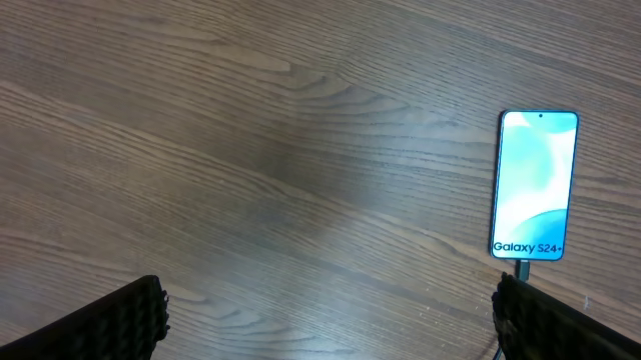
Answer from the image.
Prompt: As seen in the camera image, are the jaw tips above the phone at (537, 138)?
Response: No.

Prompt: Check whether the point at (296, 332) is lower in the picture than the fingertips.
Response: Yes.

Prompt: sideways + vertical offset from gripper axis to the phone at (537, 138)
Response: Right by 221 mm, down by 34 mm.

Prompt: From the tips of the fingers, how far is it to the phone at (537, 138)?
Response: 332 mm.

